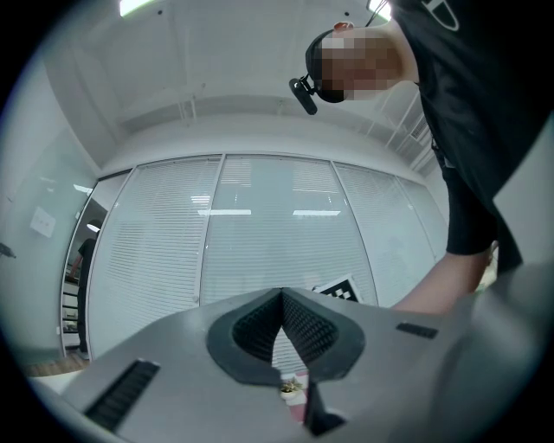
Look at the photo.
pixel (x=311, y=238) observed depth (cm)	84
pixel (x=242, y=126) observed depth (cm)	139
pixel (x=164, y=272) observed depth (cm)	62
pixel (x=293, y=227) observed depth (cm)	86
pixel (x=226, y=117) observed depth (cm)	151
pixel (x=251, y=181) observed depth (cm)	101
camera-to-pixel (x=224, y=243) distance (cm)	76
